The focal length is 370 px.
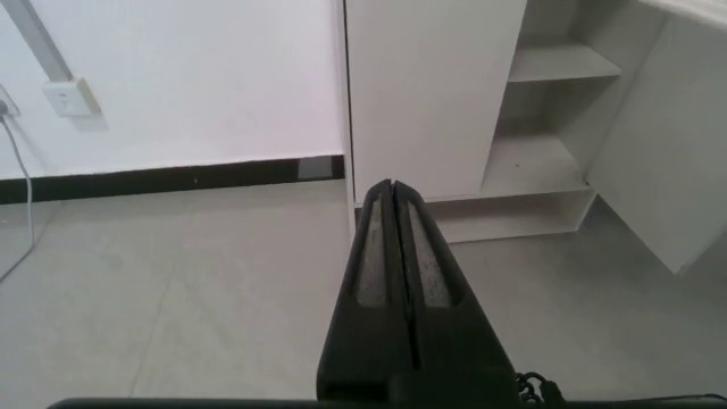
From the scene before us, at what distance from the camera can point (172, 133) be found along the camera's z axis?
72.3cm

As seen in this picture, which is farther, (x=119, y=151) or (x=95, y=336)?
(x=119, y=151)

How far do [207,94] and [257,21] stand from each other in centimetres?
16.5

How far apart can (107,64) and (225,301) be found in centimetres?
45.2

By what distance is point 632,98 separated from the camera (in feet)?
1.715

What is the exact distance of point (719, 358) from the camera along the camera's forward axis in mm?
551

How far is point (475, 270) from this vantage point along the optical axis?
2.192 ft

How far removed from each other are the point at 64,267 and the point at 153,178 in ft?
0.737

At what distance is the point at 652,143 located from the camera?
50.3cm

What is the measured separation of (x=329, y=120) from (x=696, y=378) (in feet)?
2.361

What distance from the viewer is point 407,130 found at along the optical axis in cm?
52.2

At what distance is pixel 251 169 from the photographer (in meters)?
0.789

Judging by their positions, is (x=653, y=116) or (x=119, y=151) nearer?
(x=653, y=116)

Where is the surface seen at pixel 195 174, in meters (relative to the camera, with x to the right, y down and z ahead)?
(-0.343, -0.074, 0.781)

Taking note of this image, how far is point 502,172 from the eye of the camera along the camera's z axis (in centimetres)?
65.5

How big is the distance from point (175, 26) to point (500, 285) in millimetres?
699

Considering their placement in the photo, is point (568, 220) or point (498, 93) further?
point (568, 220)

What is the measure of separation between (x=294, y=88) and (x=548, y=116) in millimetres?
496

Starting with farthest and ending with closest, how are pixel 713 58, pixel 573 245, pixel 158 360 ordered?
pixel 573 245, pixel 158 360, pixel 713 58

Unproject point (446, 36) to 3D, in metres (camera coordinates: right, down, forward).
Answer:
(0.104, -0.206, 0.442)

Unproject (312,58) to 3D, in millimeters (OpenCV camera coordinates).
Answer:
(-83, -269, 660)

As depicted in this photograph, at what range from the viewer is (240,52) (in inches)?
25.38

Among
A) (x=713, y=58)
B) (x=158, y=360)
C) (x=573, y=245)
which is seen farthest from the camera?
(x=573, y=245)
